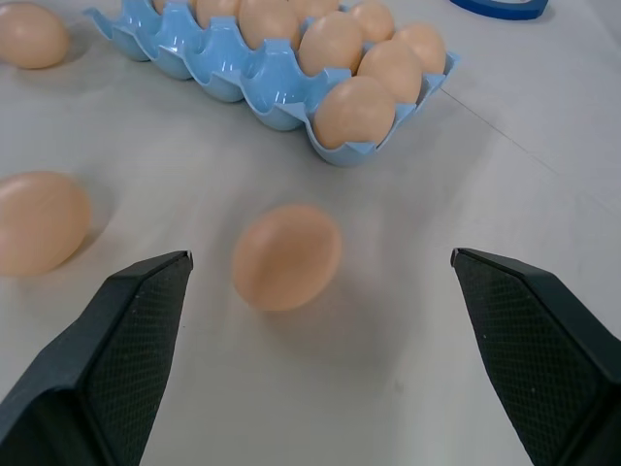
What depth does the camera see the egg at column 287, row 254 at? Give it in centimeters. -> 14.5 cm.
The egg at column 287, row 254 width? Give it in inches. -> 1.9 in.
